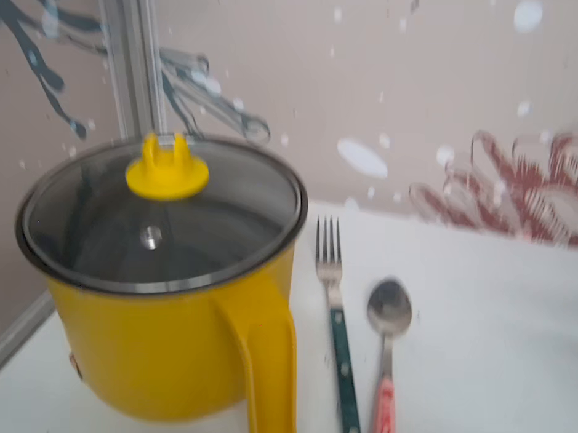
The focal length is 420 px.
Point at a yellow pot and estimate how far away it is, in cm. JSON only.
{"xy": [158, 247], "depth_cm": 21.0}
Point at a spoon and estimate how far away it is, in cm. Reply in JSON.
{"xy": [388, 309], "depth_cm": 34.1}
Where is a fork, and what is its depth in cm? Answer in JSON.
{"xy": [326, 227], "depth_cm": 45.4}
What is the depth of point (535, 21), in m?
0.386
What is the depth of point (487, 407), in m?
0.289
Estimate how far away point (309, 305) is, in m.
0.362
